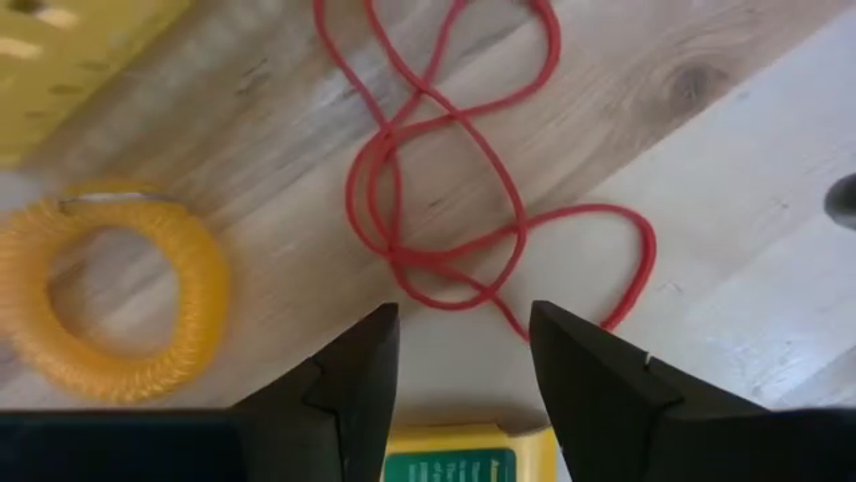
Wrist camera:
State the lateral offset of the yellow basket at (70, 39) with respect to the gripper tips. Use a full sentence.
For the fingers to line up with the yellow basket at (70, 39), the hand should shift 7.6 cm left.
